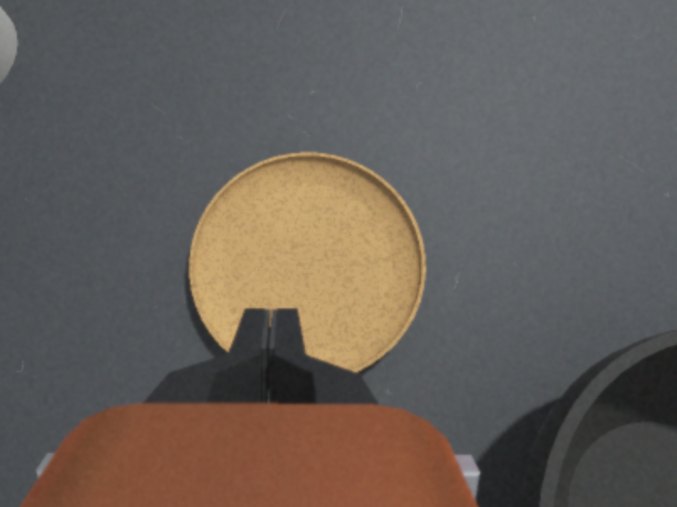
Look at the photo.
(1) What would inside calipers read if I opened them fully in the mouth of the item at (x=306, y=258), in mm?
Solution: roughly 127 millimeters
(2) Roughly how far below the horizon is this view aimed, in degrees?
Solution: roughly 74°
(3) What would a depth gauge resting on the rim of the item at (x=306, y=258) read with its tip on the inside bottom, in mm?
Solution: roughly 9 millimeters
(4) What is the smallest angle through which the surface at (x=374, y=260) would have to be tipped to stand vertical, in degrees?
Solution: roughly 90°
